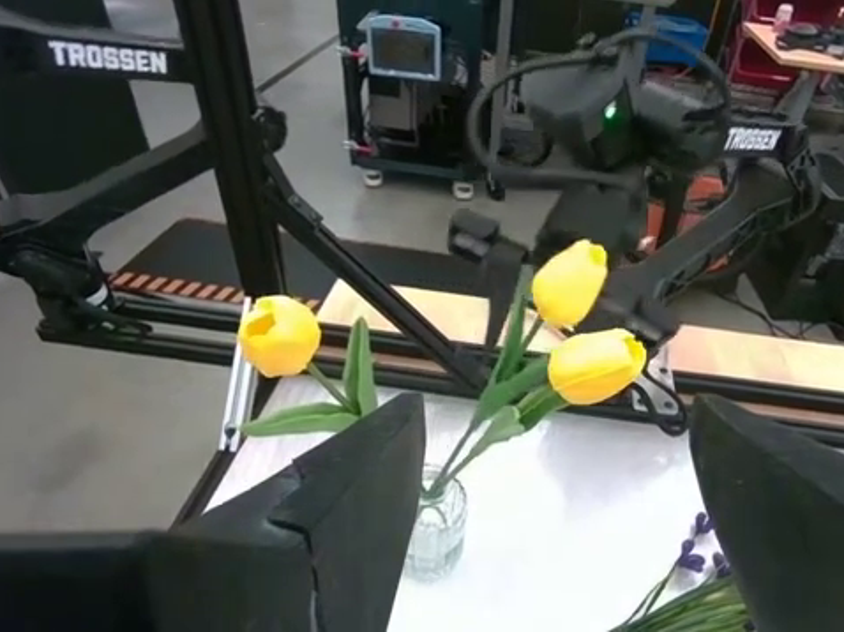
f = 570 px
[INFO] the yellow tulip at pixel (597, 361) length: 49 millimetres
[INFO] the yellow tulip at pixel (597, 361) width: 34 millimetres
